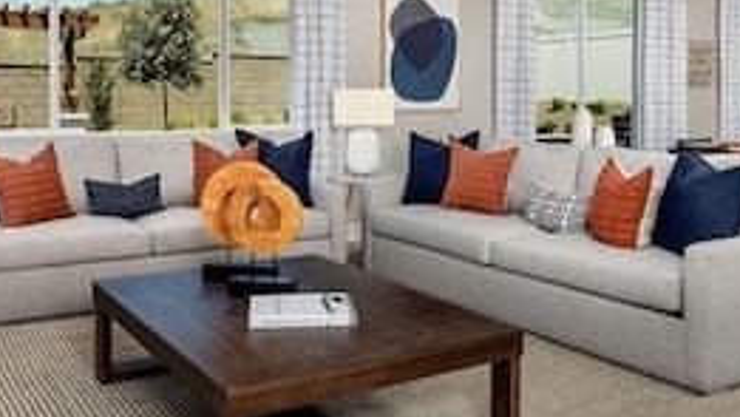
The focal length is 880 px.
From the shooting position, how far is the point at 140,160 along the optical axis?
514 cm

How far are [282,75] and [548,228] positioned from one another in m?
2.59

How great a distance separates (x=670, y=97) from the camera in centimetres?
841

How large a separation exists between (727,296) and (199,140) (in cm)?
326

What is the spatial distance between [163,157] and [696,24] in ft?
19.5

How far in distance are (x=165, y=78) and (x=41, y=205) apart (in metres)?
1.67

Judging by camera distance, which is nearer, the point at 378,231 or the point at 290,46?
the point at 378,231

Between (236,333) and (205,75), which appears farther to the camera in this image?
(205,75)

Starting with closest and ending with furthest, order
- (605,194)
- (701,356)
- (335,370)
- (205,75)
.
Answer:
(335,370)
(701,356)
(605,194)
(205,75)

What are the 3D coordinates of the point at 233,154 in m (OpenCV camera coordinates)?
(-0.82, -0.33, 5.27)

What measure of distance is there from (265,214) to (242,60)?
3.38 metres

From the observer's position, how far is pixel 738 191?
3608 mm

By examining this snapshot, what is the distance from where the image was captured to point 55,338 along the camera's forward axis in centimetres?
402

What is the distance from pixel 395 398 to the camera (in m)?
3.21

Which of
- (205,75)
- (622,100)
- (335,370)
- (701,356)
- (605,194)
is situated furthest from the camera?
(622,100)

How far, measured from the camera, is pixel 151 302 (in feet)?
9.94

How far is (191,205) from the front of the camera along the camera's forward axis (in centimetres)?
521

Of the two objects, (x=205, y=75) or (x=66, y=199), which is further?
(x=205, y=75)

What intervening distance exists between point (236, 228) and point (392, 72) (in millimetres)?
4010

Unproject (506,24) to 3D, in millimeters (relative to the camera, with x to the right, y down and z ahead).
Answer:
(1137, -1542, 7278)

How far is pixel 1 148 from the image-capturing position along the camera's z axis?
4.82 m

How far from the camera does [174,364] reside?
2.49 m

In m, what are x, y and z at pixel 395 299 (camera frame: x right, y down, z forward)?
(0.09, 0.31, 3.06)
